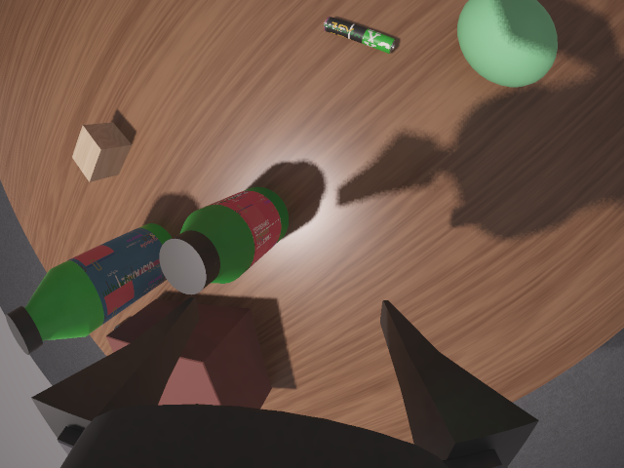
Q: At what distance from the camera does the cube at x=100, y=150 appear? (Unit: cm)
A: 20.9 centimeters
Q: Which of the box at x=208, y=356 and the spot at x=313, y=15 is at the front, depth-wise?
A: the spot at x=313, y=15
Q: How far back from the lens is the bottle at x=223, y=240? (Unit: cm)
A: 15.3 centimeters
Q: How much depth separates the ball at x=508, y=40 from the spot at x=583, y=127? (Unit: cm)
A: 3.8 centimeters
